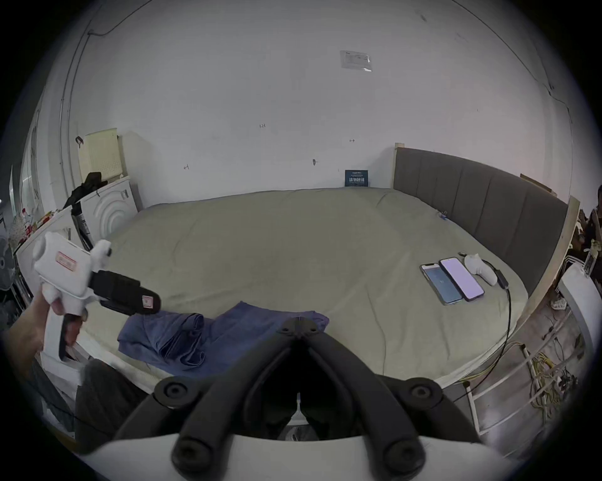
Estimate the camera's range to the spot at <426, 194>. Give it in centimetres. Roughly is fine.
76 centimetres
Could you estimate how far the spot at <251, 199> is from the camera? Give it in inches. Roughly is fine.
40 inches
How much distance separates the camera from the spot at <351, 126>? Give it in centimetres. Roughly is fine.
103 centimetres
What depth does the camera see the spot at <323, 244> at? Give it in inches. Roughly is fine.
22 inches
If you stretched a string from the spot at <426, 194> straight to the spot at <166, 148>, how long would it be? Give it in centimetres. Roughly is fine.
181 centimetres
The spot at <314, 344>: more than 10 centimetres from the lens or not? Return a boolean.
false
